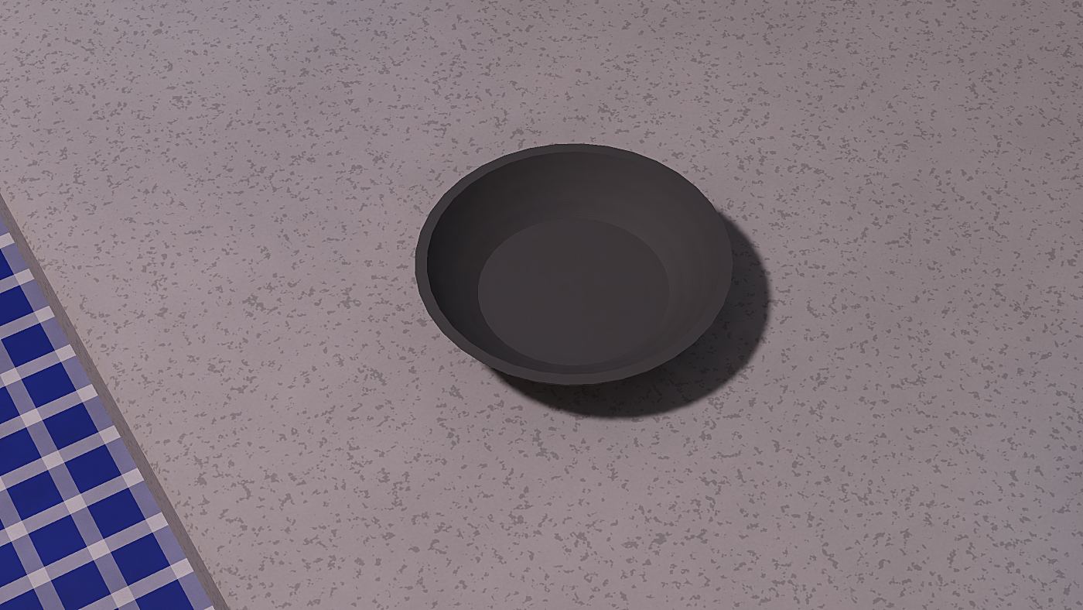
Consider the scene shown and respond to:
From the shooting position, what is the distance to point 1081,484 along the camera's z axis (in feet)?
1.45

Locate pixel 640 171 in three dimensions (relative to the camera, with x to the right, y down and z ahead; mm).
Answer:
(26, -34, 487)

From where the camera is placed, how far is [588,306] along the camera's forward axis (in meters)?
0.47

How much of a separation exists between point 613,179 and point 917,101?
3.74 inches

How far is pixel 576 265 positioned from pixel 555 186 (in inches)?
0.94

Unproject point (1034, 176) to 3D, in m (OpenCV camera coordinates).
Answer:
(0.132, -0.034, 0.504)

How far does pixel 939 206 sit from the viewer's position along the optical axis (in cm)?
49.8

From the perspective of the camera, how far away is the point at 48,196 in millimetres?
505

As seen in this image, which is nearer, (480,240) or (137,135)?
(480,240)

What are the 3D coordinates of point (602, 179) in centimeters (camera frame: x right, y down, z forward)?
(1.6, -3.3, 49.1)

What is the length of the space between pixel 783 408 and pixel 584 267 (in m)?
0.06

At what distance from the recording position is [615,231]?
0.49 meters

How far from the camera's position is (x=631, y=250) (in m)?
0.48

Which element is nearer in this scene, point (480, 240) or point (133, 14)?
point (480, 240)

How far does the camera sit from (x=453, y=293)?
47.0cm

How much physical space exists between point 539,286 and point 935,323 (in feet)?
0.33

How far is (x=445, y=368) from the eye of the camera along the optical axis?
466mm

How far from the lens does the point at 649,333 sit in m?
0.47

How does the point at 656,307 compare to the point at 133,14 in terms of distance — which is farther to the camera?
the point at 133,14

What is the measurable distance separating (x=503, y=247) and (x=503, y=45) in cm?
8.1
